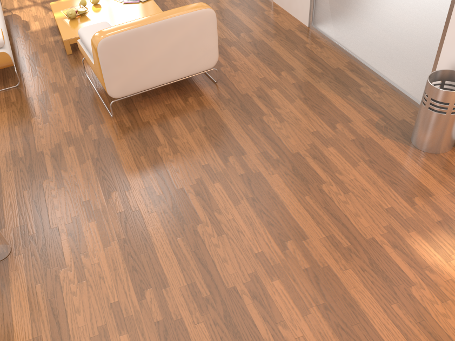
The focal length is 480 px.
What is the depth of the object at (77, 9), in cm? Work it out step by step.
Endpoints: (64, 15), (87, 8)
Real size ≈ 24.2 cm
Size in the image = √((87 - 64)² + (15 - 8)²) = 24 px
Depth = focal length × real size / size in the image = 480 × 24.2 / 24 = 484.0 cm
